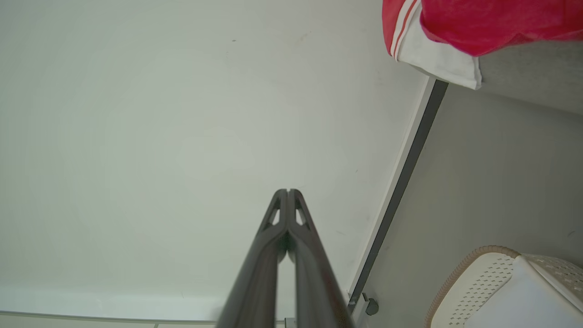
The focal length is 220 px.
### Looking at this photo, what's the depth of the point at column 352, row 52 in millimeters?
570

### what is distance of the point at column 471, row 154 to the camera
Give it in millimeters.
544

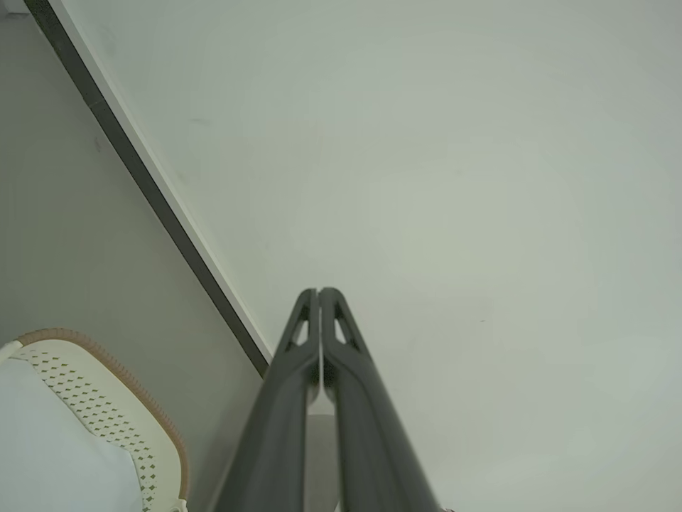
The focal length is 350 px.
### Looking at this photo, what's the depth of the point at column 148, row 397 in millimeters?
410

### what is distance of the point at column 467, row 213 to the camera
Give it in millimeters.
702

